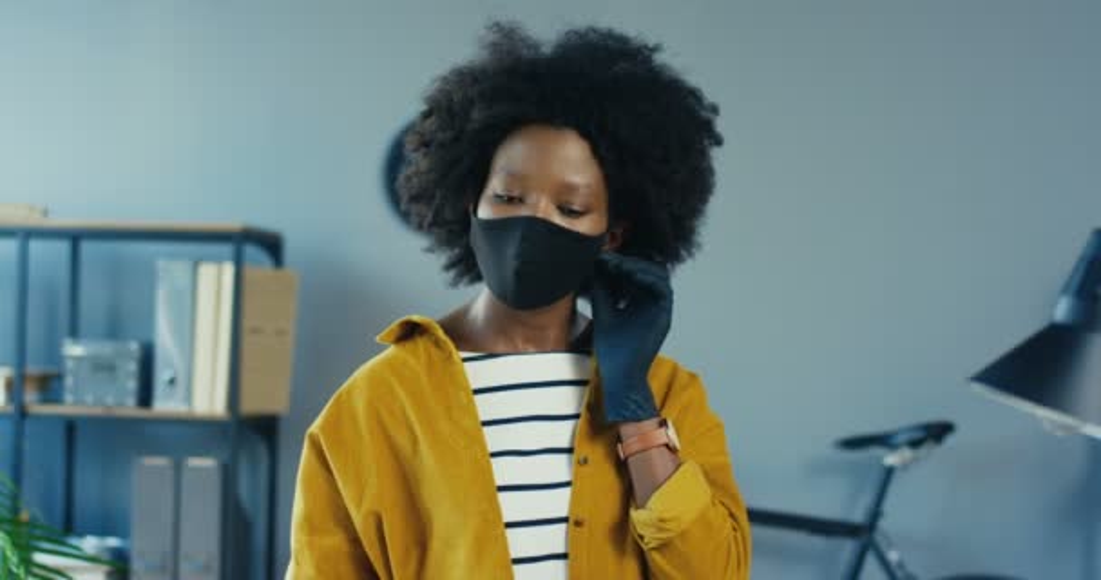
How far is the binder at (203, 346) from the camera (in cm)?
269.3
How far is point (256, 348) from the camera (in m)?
2.699
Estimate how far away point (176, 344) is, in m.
2.697
